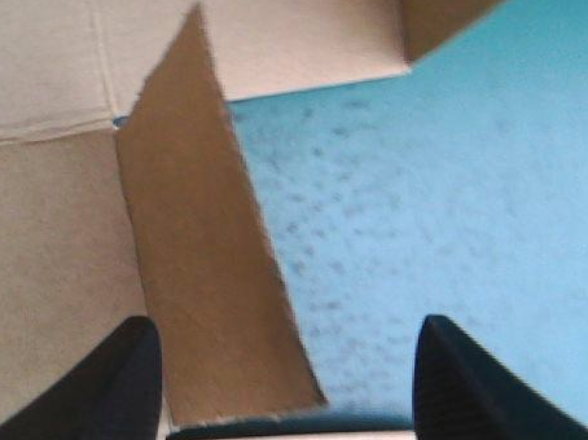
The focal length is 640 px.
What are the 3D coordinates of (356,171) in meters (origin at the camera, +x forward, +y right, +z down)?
(0.228, 0.022, -0.017)

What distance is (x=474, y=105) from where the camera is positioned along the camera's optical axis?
24.3cm

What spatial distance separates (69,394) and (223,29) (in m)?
0.15

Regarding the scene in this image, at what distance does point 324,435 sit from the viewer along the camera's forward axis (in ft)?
0.75

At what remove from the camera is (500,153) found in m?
0.25

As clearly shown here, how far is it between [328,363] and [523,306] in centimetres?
8.2

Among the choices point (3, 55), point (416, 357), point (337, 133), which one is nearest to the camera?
point (416, 357)

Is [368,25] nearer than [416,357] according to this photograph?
No

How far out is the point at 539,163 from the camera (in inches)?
9.97

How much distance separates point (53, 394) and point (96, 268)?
11.3 centimetres

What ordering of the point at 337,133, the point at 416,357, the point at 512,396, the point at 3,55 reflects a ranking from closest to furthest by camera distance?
the point at 512,396 < the point at 416,357 < the point at 3,55 < the point at 337,133

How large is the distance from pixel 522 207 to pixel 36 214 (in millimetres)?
176

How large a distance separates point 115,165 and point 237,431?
0.10 meters

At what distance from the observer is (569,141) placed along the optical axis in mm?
258

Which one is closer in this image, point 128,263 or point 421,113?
point 128,263

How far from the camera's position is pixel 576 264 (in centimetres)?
26.0

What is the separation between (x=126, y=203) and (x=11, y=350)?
0.06 metres

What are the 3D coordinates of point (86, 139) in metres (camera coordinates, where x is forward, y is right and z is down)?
(0.197, -0.065, -0.025)

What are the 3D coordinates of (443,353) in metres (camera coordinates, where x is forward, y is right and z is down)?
(0.104, 0.024, 0.021)

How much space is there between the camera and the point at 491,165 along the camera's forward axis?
246 millimetres

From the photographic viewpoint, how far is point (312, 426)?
0.23 m

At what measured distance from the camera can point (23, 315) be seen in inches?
7.59

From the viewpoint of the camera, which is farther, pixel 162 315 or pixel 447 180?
pixel 447 180
